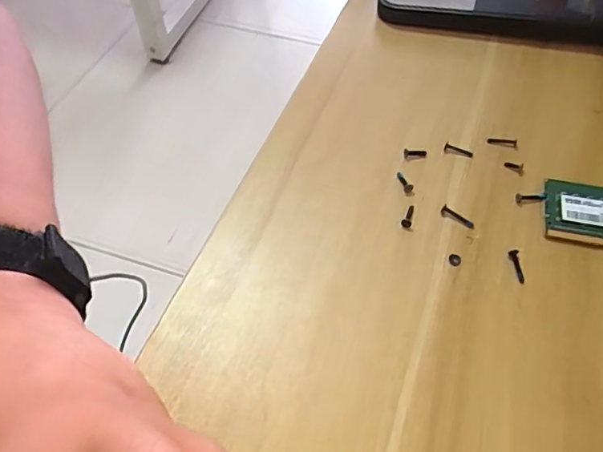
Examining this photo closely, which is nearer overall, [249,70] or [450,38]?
[450,38]

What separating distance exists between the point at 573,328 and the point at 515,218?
49 mm

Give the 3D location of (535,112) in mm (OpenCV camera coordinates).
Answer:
(109, -53, 241)

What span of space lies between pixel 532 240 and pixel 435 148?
0.192 ft

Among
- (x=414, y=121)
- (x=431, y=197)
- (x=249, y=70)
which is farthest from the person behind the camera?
(x=249, y=70)

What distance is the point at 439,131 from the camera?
234 millimetres

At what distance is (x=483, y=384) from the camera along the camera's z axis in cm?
17.3

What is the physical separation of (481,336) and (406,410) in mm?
38

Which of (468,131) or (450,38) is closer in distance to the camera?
(468,131)

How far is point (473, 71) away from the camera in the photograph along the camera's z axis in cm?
26.3

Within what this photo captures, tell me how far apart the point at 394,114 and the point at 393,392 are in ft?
0.430

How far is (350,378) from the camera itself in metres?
0.175

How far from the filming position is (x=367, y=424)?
16.7 cm

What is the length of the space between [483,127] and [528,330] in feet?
0.323

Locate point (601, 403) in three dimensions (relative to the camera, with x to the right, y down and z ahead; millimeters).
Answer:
(96, 57, 165)

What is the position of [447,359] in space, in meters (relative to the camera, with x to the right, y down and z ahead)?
(0.050, 0.045, 0.178)

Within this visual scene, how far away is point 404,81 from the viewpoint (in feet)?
0.852

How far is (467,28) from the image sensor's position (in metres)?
0.279

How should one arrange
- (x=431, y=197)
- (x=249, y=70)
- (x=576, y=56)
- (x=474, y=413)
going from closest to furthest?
(x=474, y=413)
(x=431, y=197)
(x=576, y=56)
(x=249, y=70)

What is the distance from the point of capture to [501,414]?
0.167m

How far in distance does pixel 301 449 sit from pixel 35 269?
0.110m

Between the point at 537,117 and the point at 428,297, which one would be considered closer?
the point at 428,297

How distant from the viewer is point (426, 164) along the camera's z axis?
23.0cm
